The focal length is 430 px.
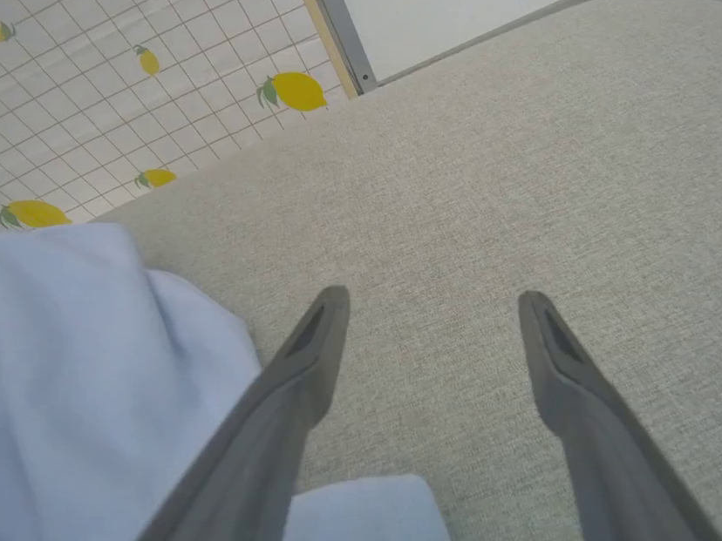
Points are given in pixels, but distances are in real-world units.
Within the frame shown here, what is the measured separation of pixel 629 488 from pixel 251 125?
0.849 meters

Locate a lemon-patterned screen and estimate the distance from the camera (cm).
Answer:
[77, 78], 72.6 cm

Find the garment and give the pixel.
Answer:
(33, 368)

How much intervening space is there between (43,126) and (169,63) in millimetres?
244

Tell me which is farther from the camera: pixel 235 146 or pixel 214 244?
pixel 235 146

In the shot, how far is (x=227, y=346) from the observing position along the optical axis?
0.687ft

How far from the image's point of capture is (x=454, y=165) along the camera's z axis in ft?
0.811

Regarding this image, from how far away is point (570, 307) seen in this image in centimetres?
16.6

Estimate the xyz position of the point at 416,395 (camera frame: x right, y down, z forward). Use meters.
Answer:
(0.022, 0.049, 0.167)

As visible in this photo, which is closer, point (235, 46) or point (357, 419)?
point (357, 419)

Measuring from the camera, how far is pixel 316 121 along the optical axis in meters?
0.367

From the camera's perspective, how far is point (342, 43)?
2.840ft

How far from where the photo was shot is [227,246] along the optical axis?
27.9 centimetres

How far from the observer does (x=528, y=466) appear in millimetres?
138

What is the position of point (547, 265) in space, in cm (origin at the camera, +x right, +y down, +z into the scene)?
(8.2, -0.2, 18.1)

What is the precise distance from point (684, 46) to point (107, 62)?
0.786 metres

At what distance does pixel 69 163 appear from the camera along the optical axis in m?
0.821

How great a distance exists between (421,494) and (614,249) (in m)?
0.127

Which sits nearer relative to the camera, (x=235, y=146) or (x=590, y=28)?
(x=590, y=28)
